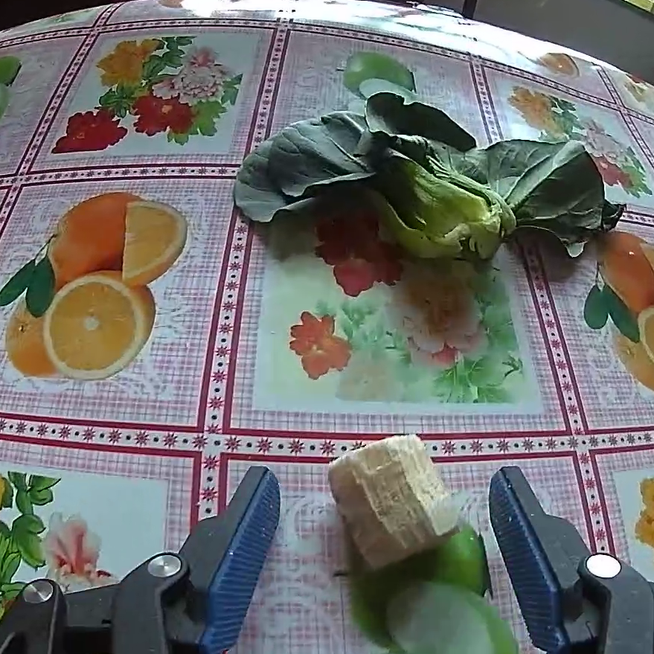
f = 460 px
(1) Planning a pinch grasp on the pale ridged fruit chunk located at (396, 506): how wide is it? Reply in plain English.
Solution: My estimate is 26 mm.
